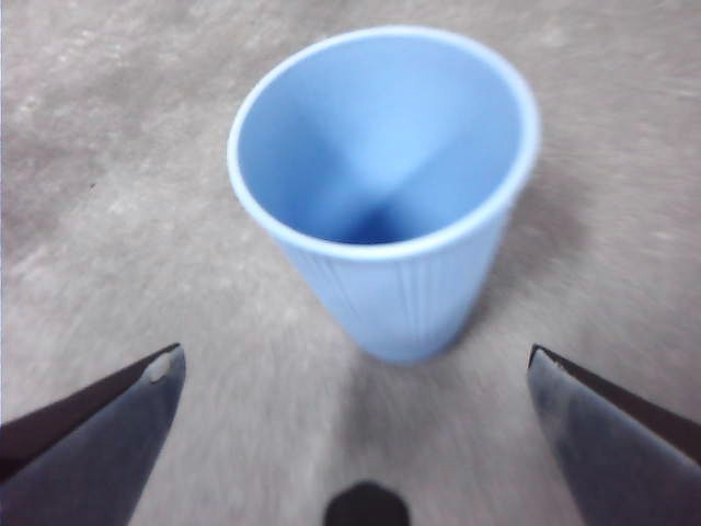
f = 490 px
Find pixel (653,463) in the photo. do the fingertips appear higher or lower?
higher

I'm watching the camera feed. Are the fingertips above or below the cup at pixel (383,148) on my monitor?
below

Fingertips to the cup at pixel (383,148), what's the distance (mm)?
approx. 87 millimetres

